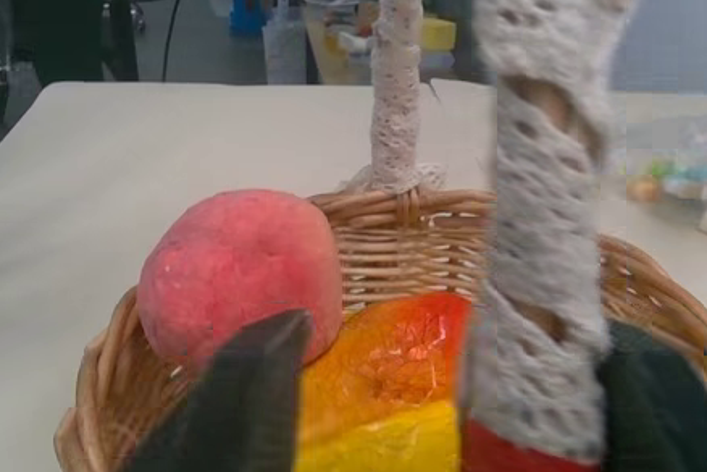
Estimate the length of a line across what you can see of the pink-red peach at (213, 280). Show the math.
Actual span ≈ 5.8 cm
Endpoints: (139, 287), (339, 269)
Span in the image = √((339 - 139)² + (287 - 269)²) = 201 px
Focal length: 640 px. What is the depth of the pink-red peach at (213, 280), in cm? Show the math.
Distance from the camera = focal length · actual span / span in the image = 640 · 5.8 / 201 = 18.5 cm
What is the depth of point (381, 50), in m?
0.23
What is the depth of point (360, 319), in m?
0.22
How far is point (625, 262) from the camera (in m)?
0.24
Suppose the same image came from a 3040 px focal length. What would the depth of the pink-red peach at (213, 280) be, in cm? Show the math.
Distance from the camera = focal length · actual span / span in the image = 3040 · 5.8 / 201 = 87.7 cm
